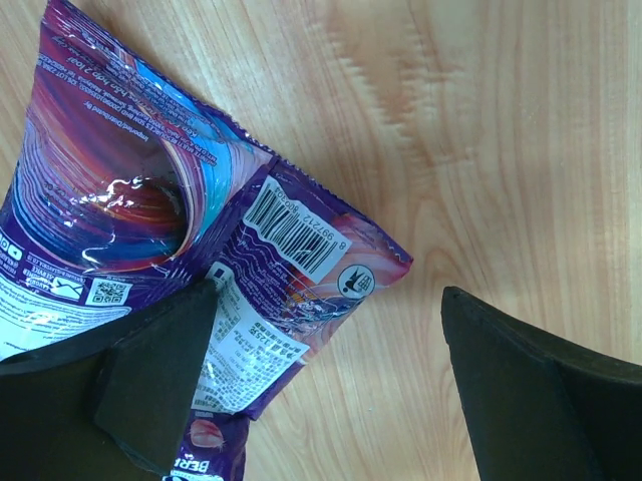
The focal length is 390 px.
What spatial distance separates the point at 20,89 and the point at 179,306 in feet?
0.301

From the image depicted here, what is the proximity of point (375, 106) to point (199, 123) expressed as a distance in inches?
2.23

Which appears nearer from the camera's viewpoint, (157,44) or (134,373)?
(134,373)

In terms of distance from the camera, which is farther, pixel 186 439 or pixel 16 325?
pixel 186 439

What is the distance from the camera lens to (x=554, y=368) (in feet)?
0.246

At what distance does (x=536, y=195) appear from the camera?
137 millimetres

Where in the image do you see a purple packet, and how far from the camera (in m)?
(130, 200), 0.117 m

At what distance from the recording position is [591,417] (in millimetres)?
64

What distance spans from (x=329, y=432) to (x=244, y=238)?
4.37 inches

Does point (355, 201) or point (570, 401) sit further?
point (355, 201)

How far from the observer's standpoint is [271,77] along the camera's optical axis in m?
0.125

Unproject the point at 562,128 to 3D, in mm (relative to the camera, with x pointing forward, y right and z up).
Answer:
(128, 77, 38)

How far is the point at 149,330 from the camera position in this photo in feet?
0.321

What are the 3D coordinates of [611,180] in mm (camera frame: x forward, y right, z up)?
(134, 98, 22)

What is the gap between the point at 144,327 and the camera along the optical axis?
97 millimetres

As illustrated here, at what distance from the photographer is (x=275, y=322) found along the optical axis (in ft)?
0.455

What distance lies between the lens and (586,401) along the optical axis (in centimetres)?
6.5
